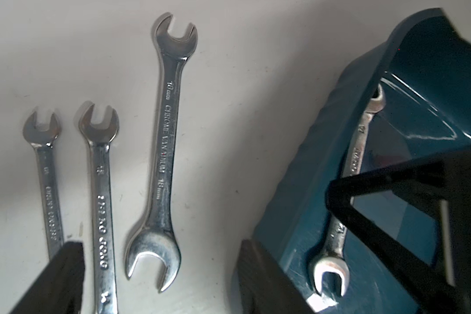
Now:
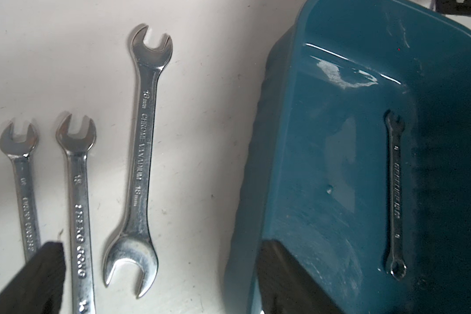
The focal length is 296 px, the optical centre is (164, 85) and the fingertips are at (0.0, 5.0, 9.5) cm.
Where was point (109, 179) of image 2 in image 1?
[131, 171]
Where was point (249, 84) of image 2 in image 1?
[277, 77]
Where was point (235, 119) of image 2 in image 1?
[261, 113]
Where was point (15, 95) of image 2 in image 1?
[38, 84]
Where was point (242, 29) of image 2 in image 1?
[271, 20]
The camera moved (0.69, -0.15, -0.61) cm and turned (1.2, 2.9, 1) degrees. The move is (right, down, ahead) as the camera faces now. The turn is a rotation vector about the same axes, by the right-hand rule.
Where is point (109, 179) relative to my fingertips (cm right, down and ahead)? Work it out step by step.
Match in image 1: (131, 171)
Lens distortion: small
With the camera's turn undone = (131, 171) rotated by (-1.2, -2.9, -1) degrees = (117, 179)
Shift in x = 117 - 109 = 8 px, too small to triangulate
Depth ≈ 20.4 cm
Right of the camera ≈ -3.8 cm
Down from the camera ≈ 6.1 cm
Offset = (right, down, depth) - fingertips = (-3.8, 6.1, 20.4) - (0.0, 5.0, 9.5) = (-3.8, 1.1, 10.9) cm
Would closing now pinch that exact spot? no
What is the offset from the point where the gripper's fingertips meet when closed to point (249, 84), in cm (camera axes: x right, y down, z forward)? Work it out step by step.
Match in image 1: (277, 77)
Lens distortion: small
With the camera's turn undone = (277, 77) rotated by (-1.2, -2.9, -1) degrees = (260, 81)
Shift in x = 260 - 249 = 11 px
Pixels from centre = 260 - 164 = 96 px
Depth = (focal length * move right - pixels from centre * move ahead) / shift = (296 * 0.69 - 96 * (-0.61)) / 11 = (204.24 - (-58.56)) / 11 = 262.8 / 11 = 23.9 cm
Right of the camera = (x - centre x) * depth / focal length = (249 - 164) * 23.9 / 296 = 6.9 cm
Down from the camera = (y - centre y) * depth / focal length = (84 - 85) * 23.9 / 296 = -0.1 cm
Offset = (right, down, depth) - fingertips = (6.9, -0.1, 23.9) - (0.0, 5.0, 9.5) = (6.9, -5.1, 14.4) cm
Would closing now pinch that exact spot? no
